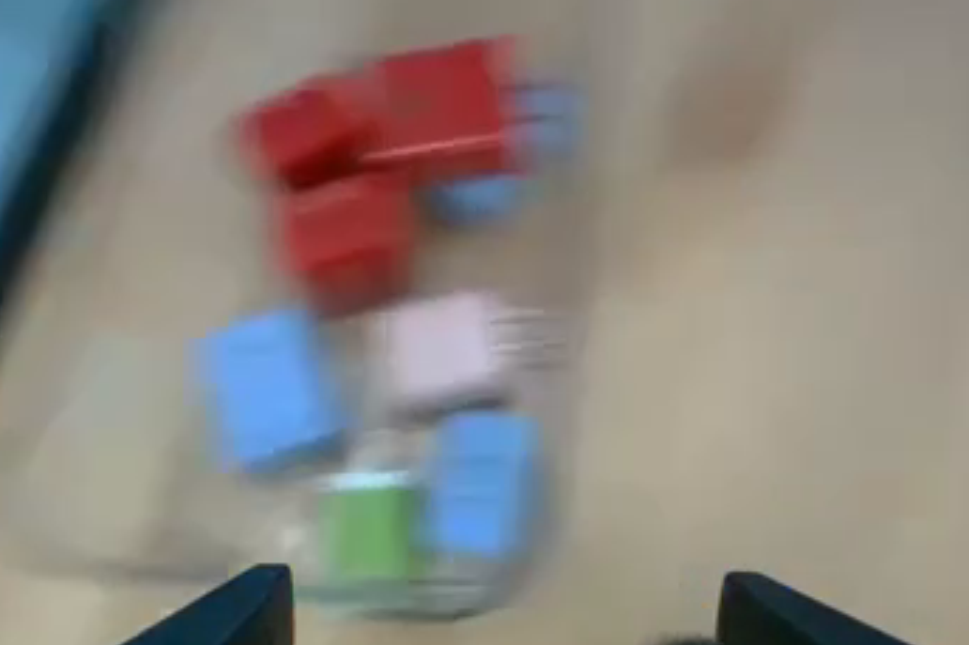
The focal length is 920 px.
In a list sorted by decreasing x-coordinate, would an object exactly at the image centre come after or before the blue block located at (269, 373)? Before.
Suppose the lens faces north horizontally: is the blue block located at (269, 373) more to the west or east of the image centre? West.
